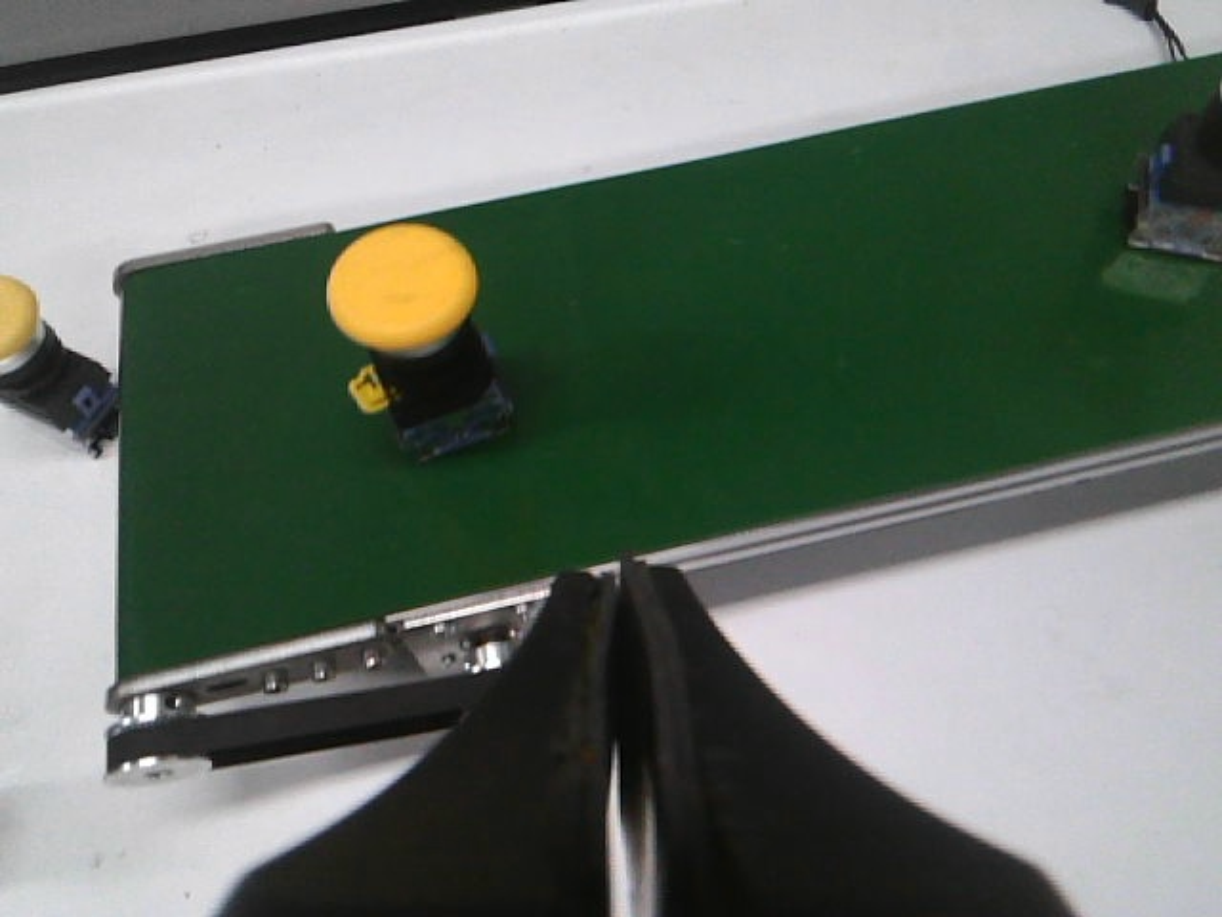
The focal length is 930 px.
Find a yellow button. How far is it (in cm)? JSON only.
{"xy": [405, 281], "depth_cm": 24.2}
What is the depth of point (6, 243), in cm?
43.4
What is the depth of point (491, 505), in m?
0.291
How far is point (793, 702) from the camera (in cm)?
32.8
